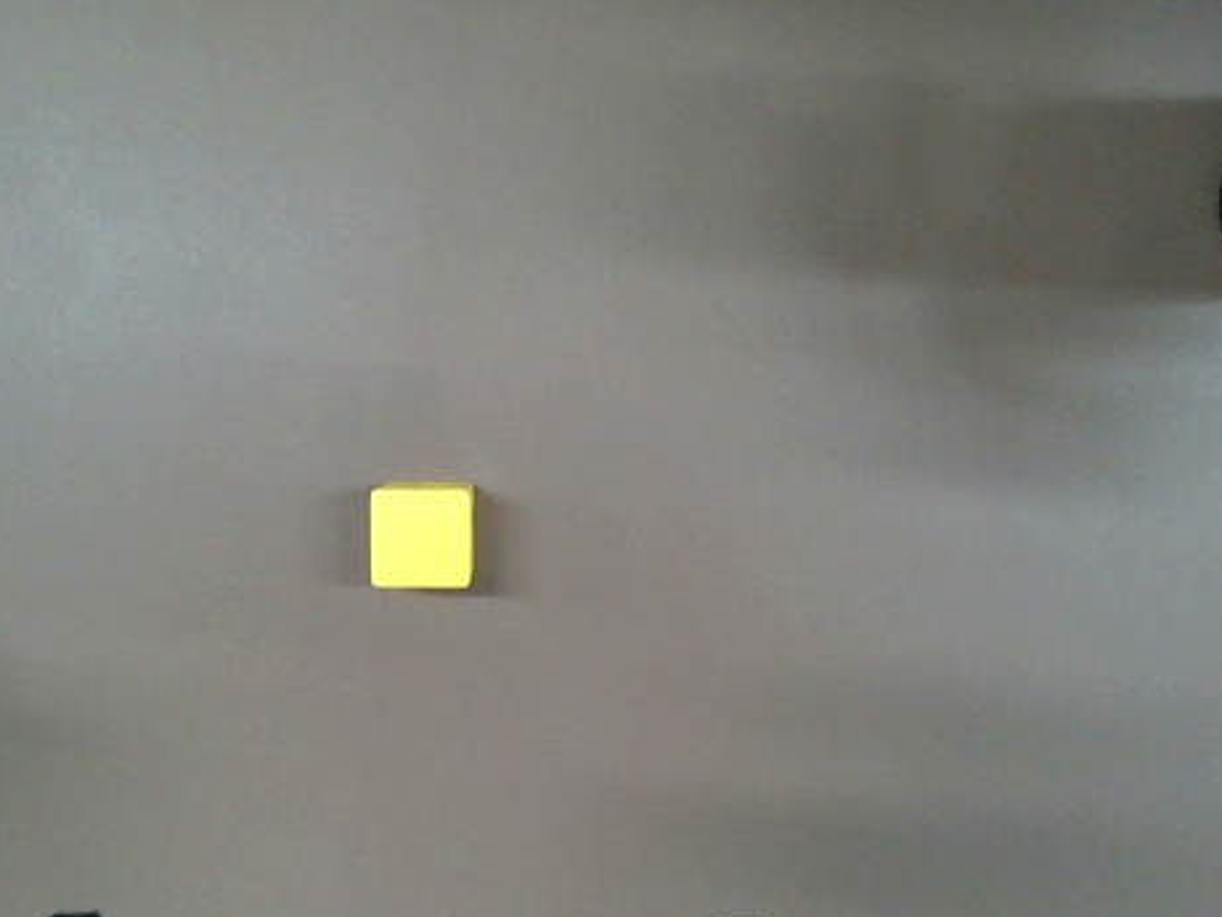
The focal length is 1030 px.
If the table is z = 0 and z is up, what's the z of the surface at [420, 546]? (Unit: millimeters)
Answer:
approximately 44mm
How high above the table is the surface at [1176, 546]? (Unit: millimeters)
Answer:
approximately 0mm
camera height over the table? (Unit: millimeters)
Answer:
approximately 550mm
